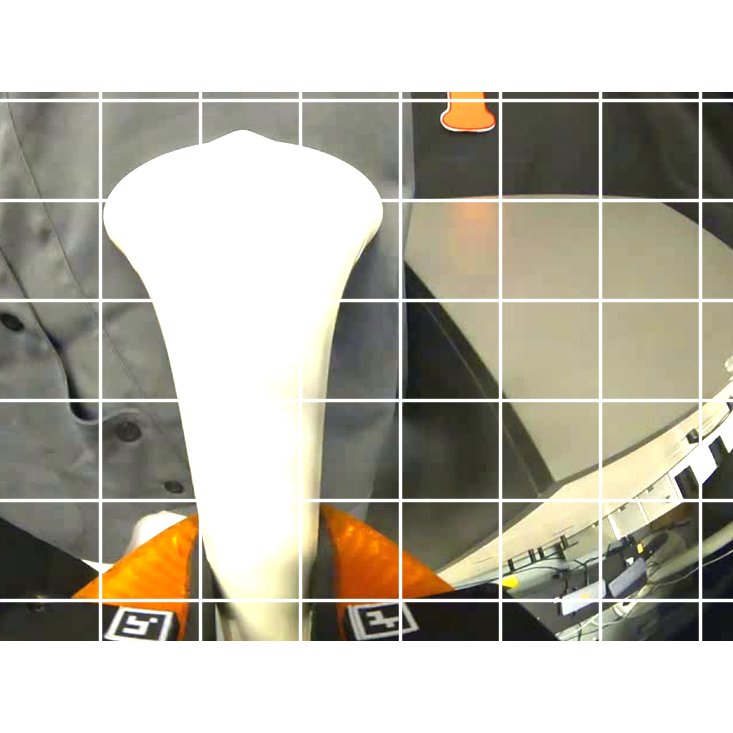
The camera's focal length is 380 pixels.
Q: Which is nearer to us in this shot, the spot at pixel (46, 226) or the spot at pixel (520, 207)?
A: The spot at pixel (46, 226).
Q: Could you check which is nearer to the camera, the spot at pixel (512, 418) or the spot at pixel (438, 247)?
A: The spot at pixel (512, 418).
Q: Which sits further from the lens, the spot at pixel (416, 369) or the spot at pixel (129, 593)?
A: The spot at pixel (416, 369).
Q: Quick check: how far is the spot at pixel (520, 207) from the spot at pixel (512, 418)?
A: 12.4 inches.
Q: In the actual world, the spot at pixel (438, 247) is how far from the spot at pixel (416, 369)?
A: 4.2 inches.
